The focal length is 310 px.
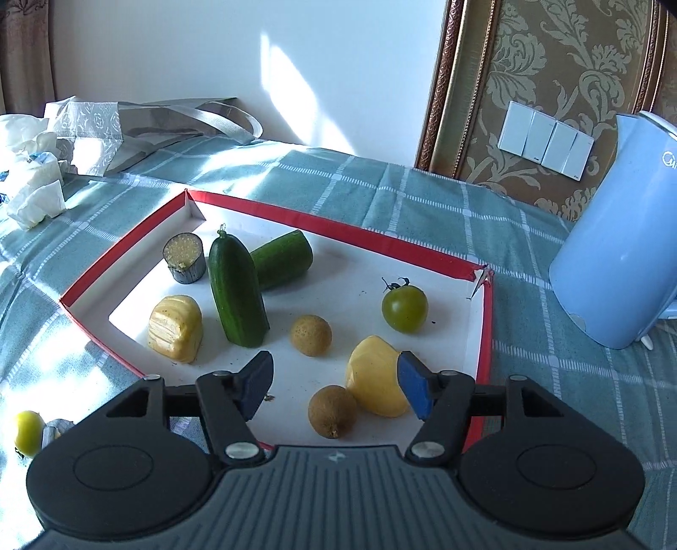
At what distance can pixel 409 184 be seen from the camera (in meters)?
0.420

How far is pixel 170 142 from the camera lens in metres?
0.475

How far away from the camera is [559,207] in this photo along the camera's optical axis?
47.6cm

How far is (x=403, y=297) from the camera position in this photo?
22.5cm

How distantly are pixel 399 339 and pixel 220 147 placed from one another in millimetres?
418

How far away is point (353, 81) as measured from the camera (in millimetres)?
523

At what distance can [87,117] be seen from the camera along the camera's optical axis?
344mm

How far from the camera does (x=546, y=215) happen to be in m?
0.409

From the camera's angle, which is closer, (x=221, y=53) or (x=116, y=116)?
(x=116, y=116)

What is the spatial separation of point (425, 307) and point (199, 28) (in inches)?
29.45

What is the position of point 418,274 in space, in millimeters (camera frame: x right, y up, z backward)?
(72, 6, -272)

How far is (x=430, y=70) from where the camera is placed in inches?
18.03

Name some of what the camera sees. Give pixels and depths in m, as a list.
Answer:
- green tomato (404, 309): 0.222 m
- red-rimmed white tray (482, 339): 0.208 m

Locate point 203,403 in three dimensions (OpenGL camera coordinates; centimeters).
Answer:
(-3.4, -3.2, -7.3)

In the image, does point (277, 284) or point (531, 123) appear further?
point (531, 123)

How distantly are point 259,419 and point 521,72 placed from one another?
1.846ft

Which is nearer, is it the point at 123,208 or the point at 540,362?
the point at 540,362

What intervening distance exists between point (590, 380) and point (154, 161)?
0.630 metres
